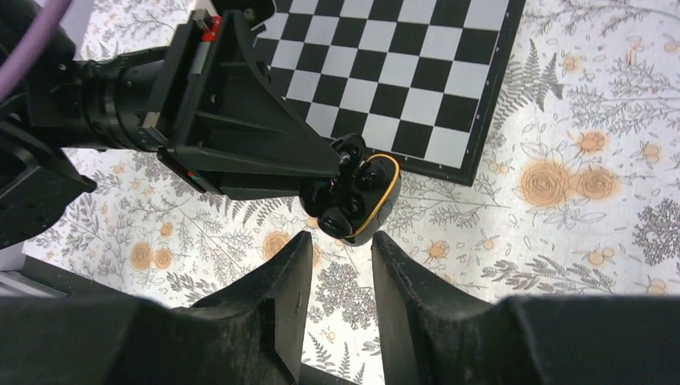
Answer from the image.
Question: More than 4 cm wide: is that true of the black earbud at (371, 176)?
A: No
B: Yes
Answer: A

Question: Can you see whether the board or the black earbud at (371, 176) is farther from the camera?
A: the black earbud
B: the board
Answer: B

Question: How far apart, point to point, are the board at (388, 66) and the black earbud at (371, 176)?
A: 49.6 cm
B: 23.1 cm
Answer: B

